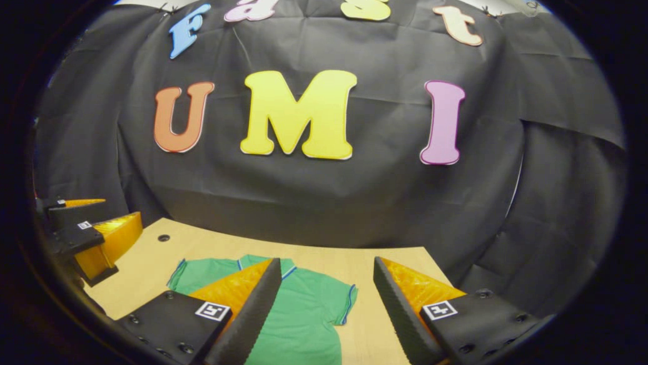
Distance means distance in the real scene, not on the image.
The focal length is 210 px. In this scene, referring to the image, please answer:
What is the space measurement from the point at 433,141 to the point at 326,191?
389mm

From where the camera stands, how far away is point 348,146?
22.98 inches

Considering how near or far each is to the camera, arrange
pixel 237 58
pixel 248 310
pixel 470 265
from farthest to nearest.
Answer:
pixel 470 265
pixel 237 58
pixel 248 310

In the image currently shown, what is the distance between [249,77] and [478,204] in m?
0.973

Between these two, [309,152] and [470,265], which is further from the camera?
[470,265]

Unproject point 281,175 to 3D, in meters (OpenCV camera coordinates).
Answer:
(-0.133, -0.024, 0.614)

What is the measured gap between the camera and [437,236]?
0.660 meters

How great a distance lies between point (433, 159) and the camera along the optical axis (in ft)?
1.884

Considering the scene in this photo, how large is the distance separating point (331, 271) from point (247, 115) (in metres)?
0.612

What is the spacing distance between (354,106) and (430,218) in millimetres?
509

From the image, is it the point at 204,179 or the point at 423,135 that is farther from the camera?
the point at 204,179

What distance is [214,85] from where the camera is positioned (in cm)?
55.3

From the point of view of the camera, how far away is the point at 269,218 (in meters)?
0.664

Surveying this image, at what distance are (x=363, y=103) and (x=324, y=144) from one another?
185mm

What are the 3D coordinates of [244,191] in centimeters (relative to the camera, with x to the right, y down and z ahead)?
(-26.4, 3.7, 63.4)

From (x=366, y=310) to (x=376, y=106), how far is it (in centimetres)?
64.4

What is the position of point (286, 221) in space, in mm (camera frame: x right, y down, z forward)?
(-127, 153, 666)

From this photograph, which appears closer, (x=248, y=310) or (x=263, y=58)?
(x=248, y=310)

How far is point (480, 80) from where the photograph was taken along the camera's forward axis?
48.3 centimetres

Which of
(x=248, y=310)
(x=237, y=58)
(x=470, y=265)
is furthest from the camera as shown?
(x=470, y=265)

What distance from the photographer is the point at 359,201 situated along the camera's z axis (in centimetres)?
63.1

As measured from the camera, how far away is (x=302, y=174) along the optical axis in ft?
2.006

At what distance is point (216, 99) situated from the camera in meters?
0.565
